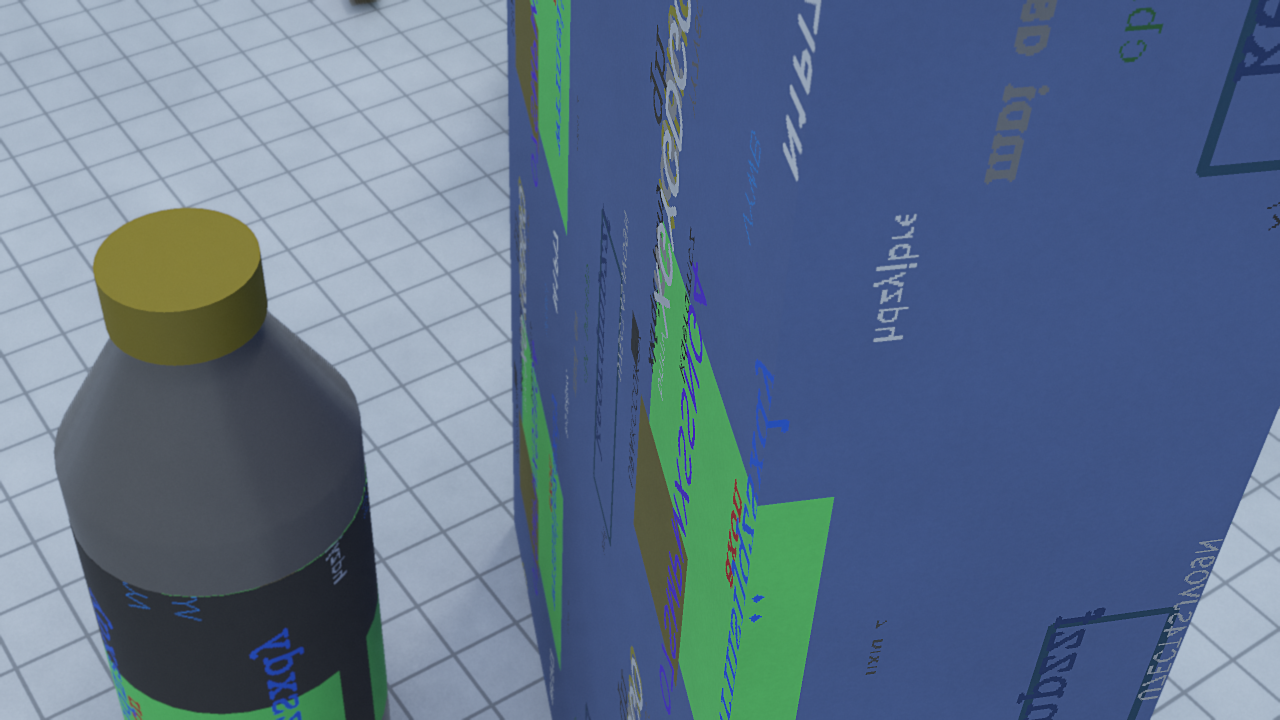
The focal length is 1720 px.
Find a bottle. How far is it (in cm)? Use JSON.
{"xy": [219, 490], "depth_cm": 32.3}
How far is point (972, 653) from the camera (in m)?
0.208
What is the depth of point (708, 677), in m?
0.217
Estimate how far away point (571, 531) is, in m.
0.343
